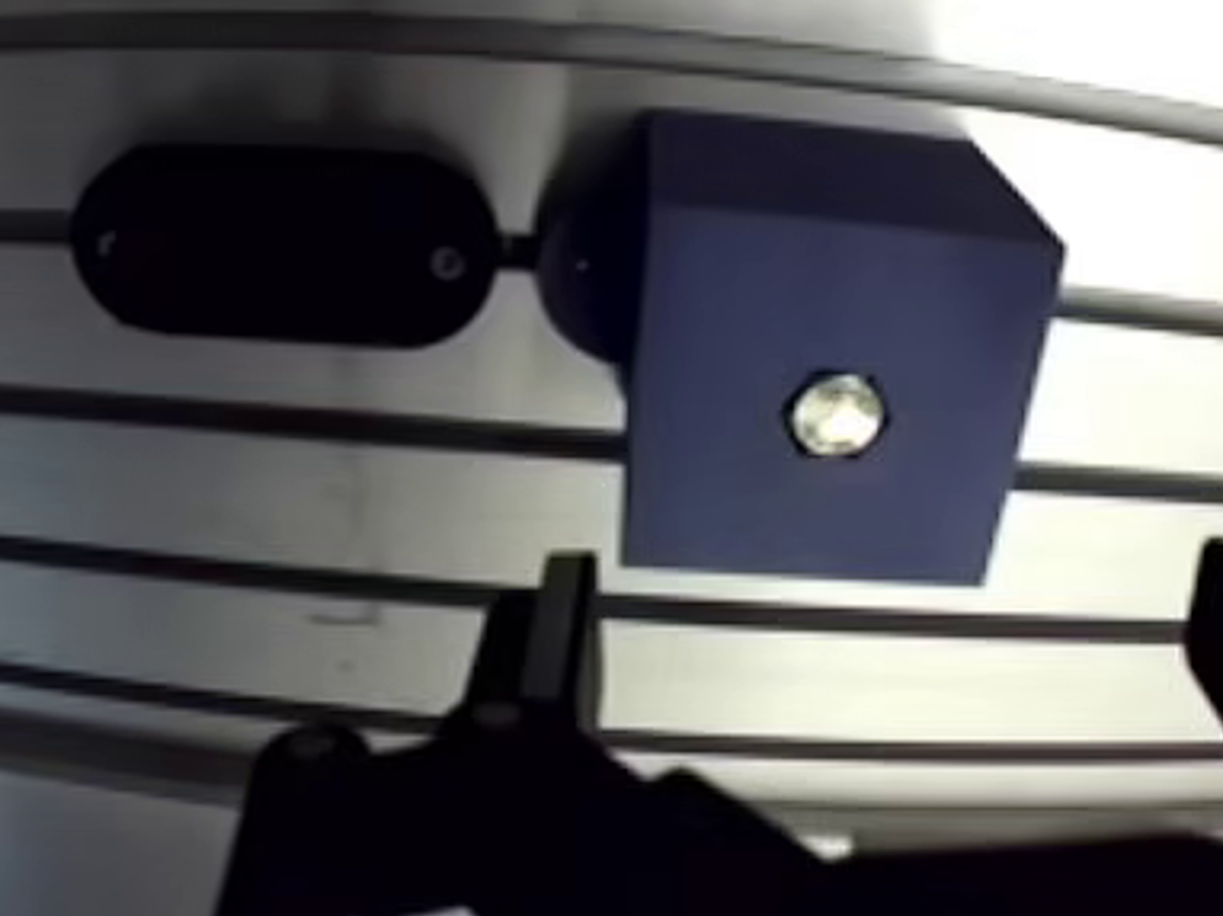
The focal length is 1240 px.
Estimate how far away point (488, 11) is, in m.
0.252
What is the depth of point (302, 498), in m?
0.313
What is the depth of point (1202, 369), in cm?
30.0
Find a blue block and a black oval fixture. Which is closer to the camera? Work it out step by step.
Blue block: at (853, 254), depth ≈ 20.9 cm
Black oval fixture: at (308, 245), depth ≈ 26.8 cm
Depths: 20.9 < 26.8
Closer: blue block
